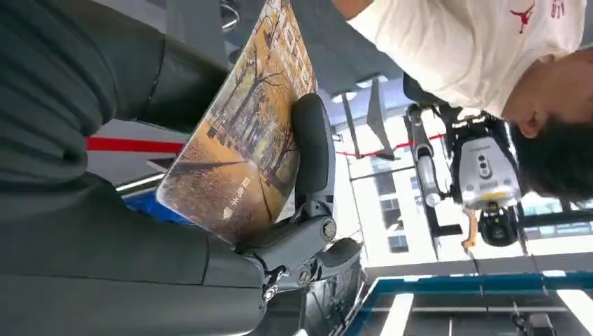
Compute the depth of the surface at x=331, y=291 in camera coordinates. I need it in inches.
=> The camera is 120.4 inches from the surface at x=331, y=291.
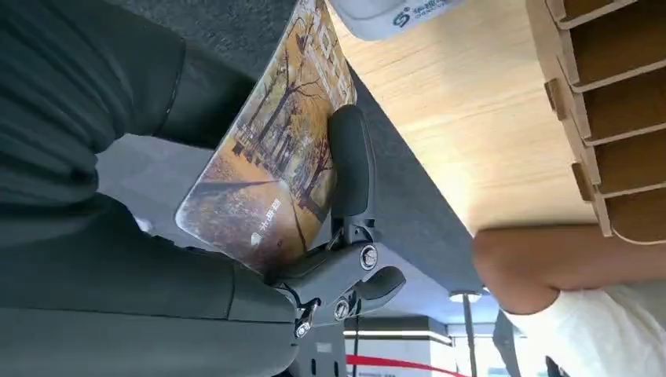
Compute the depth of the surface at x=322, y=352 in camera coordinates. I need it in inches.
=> The camera is 44.7 inches from the surface at x=322, y=352.
